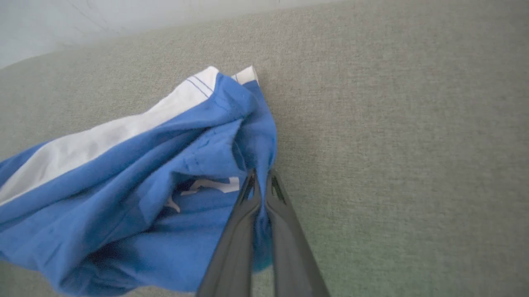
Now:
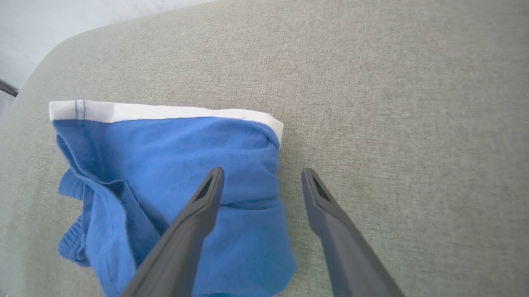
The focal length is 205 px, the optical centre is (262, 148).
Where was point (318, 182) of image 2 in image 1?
on the gripper
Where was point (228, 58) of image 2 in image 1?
hidden
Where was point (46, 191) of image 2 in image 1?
out of view
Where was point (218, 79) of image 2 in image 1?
hidden
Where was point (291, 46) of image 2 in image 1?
hidden
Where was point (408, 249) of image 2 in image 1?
out of view
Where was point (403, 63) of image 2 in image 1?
[386, 166]
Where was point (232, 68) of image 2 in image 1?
hidden
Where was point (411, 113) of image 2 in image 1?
[398, 259]
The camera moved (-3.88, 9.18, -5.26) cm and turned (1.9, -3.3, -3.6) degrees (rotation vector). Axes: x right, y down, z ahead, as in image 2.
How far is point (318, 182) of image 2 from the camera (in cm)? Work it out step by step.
Match in image 1: it moves with the camera, so can't triangulate
Depth ≈ 9.6 cm
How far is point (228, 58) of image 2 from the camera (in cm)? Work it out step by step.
Match in image 1: hidden, so can't triangulate
Depth ≈ 23.1 cm
